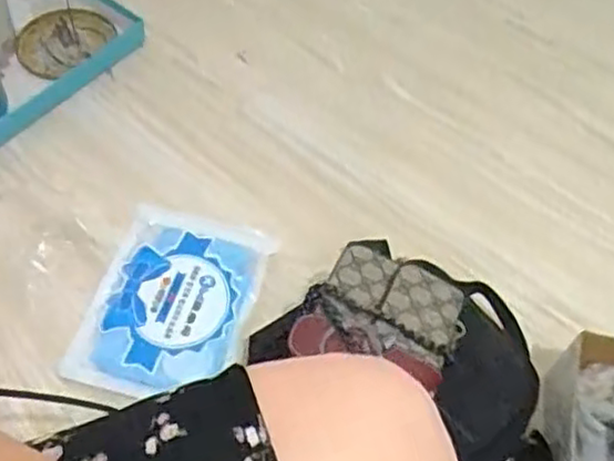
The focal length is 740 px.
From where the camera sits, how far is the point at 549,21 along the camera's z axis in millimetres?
1207

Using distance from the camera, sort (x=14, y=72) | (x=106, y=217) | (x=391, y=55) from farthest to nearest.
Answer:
(x=391, y=55) > (x=14, y=72) > (x=106, y=217)

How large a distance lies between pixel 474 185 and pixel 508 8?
1.239ft

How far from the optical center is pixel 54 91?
3.201ft

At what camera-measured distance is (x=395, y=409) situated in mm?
303

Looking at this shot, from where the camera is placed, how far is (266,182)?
959 millimetres

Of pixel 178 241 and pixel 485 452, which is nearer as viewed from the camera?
pixel 485 452

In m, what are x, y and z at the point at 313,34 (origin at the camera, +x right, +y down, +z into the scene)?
(0.010, -0.309, 1.162)

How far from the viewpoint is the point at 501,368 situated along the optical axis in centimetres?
75.2

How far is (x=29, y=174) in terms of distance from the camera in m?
0.908

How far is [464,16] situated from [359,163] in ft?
1.234

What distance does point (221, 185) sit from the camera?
0.944m

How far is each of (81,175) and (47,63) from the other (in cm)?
24.6

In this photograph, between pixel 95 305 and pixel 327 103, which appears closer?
pixel 95 305

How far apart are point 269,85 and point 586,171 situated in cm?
42.1

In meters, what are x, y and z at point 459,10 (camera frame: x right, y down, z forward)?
(0.242, -0.351, 1.185)

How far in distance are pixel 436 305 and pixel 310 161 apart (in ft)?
1.123

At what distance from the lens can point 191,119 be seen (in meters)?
0.961

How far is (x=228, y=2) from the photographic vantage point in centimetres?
110.5

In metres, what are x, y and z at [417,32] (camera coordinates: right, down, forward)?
(0.176, -0.318, 1.191)

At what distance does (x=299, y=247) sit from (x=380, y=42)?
495mm

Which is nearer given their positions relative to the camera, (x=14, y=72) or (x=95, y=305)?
(x=95, y=305)

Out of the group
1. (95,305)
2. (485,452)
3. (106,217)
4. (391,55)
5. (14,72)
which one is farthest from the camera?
(391,55)
